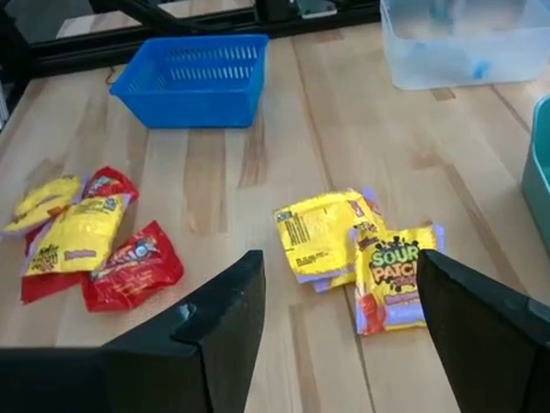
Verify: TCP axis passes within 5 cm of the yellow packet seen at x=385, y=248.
no
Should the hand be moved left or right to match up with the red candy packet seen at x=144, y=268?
Left.
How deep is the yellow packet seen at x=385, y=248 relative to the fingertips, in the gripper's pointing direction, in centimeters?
About 15.8 cm along the axis.
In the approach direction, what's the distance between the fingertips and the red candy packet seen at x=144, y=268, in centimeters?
Still 16.6 cm.
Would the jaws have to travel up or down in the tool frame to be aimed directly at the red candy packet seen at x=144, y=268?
Move the gripper down.
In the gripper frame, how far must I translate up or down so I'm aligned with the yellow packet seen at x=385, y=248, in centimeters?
Move 7.3 cm down.
